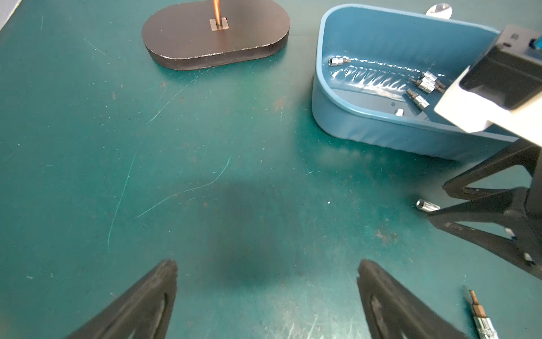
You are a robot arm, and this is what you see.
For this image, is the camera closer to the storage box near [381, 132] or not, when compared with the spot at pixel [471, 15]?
yes
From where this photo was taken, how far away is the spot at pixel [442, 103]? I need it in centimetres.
14.2 centimetres
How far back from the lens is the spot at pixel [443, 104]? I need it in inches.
5.6 inches
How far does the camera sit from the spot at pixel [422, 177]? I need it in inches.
8.6 inches
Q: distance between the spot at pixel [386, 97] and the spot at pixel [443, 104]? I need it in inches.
5.0 inches
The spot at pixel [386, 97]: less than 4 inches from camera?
no
